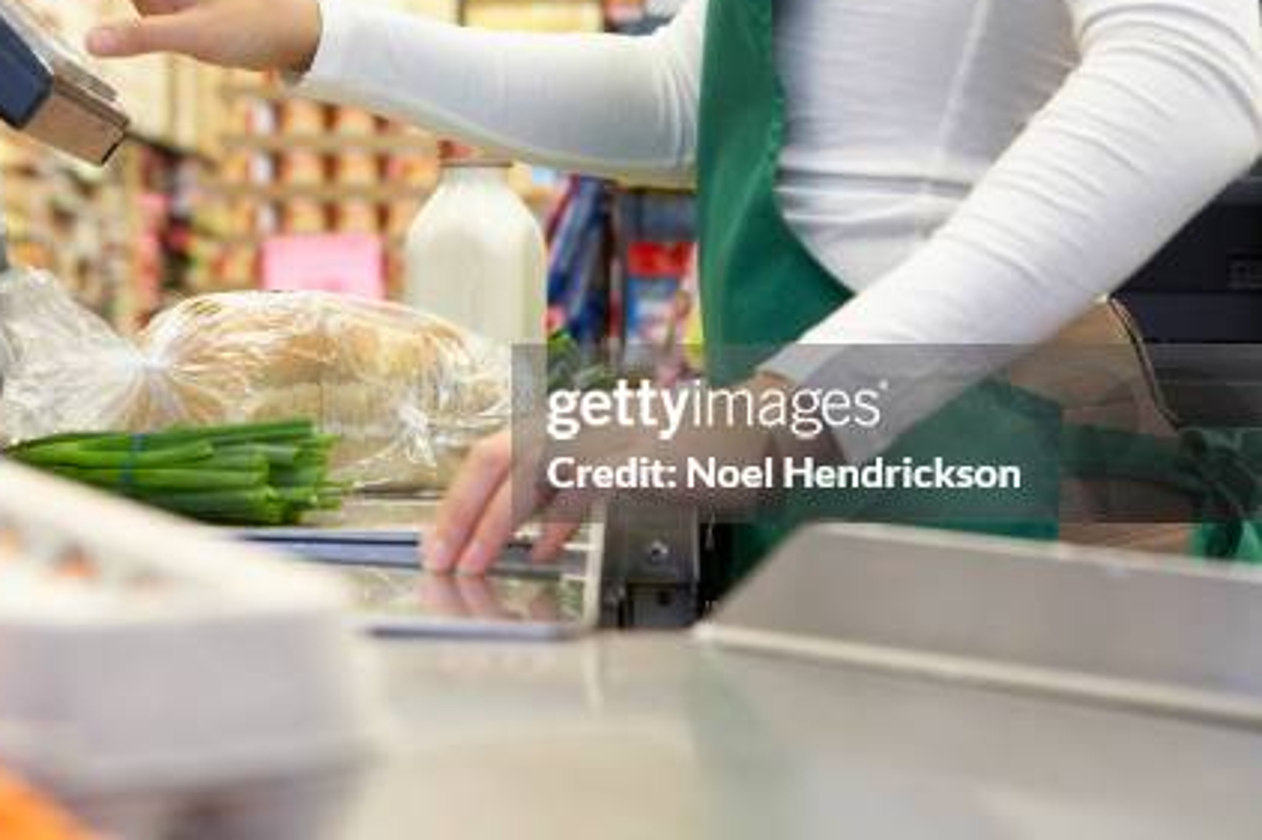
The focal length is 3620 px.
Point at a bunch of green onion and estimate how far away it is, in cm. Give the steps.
Location: (201, 470)
Edges: (4, 452), (345, 491)
Size in the image = √((345 - 4)² + (491 - 452)²) = 343 px
True size ≈ 20.0 cm
Distance = focal length · true size / size in the image = 3620 · 20.0 / 343 = 211.1 cm
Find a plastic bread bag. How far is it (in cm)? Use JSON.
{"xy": [255, 375], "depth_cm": 236.8}
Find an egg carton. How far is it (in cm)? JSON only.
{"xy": [22, 614], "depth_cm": 116.8}
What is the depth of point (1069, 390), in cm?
205.4
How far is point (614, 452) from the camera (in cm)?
186.3
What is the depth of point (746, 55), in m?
2.171
